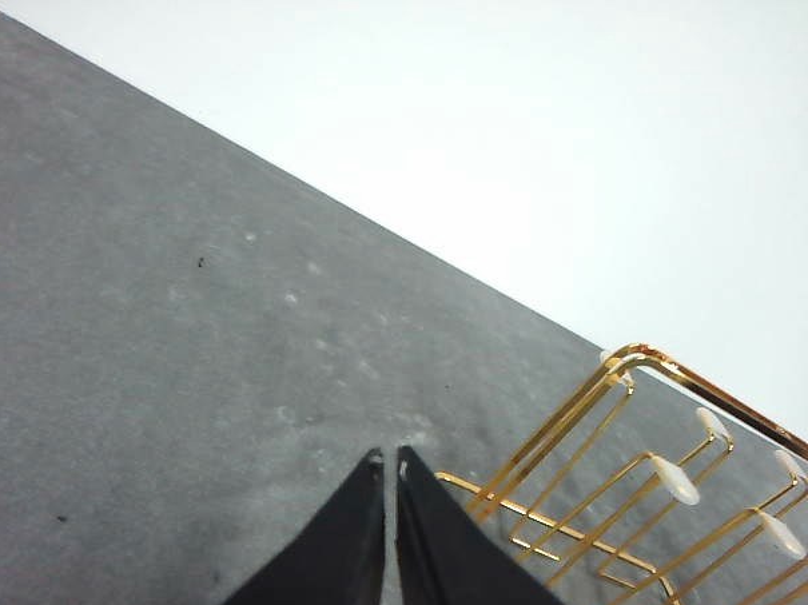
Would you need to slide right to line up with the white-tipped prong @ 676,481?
Yes.
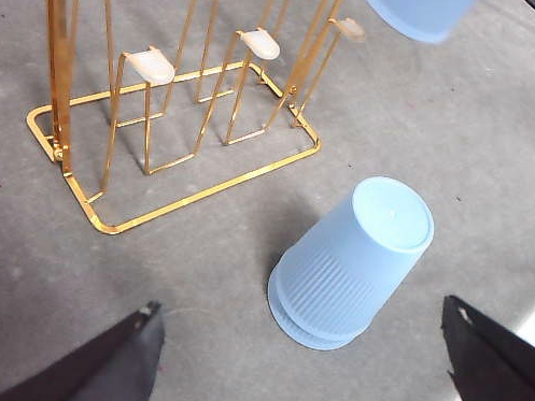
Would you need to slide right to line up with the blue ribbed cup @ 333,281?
Yes.
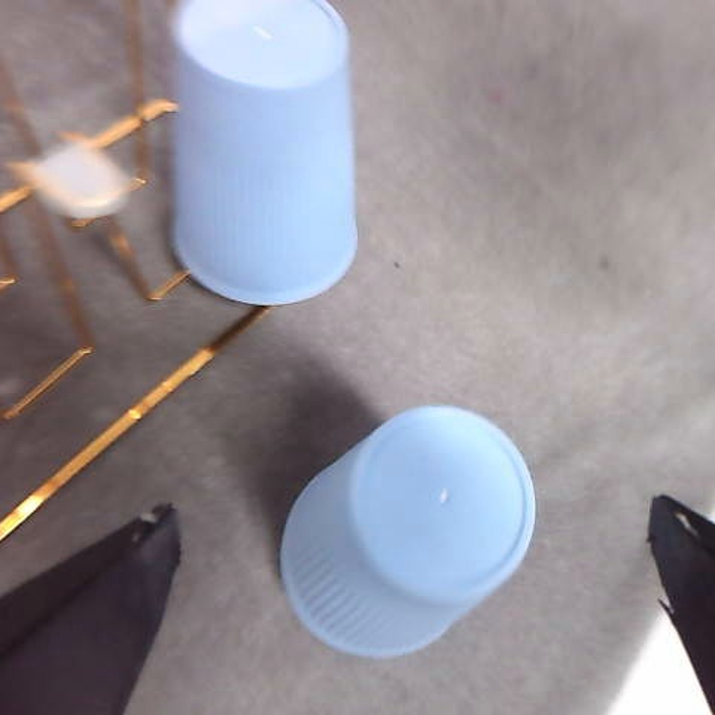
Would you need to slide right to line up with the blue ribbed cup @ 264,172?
No.
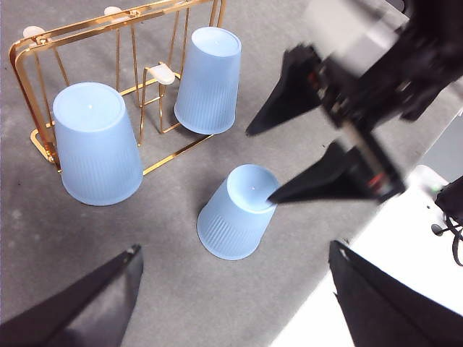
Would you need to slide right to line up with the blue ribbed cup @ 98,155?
No.
